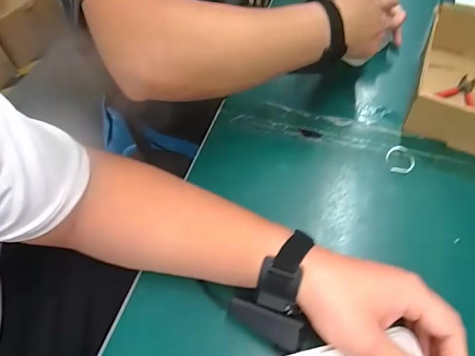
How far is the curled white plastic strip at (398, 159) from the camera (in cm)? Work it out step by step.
Endpoints: (385, 160), (415, 160)
Actual size ≈ 3.9 cm
Apparent size = 415 - 385 = 30 px
Focal length ≈ 380 px
Depth = focal length · actual size / apparent size = 380 · 3.9 / 30 = 49.4 cm
